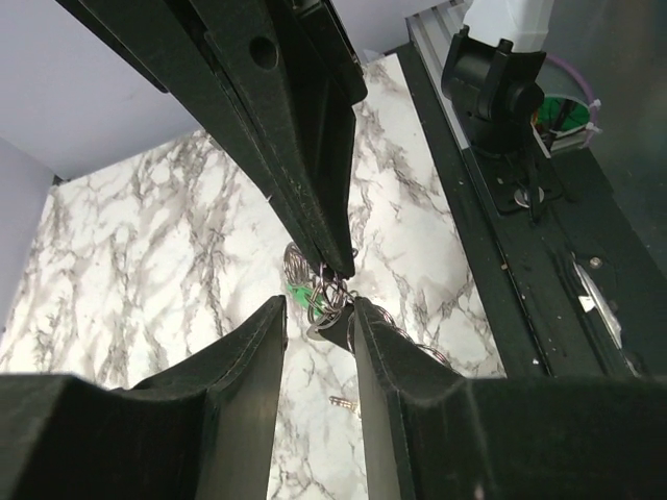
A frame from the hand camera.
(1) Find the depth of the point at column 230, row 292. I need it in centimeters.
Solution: 53.0 cm.
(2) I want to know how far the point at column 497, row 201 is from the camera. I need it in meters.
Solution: 0.458 m.
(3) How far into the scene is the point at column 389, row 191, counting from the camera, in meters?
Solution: 0.522 m.
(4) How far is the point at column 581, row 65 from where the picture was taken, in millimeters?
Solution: 512 mm.
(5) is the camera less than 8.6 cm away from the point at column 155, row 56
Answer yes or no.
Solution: No.
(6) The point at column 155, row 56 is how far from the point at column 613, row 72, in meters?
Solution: 0.561 m.
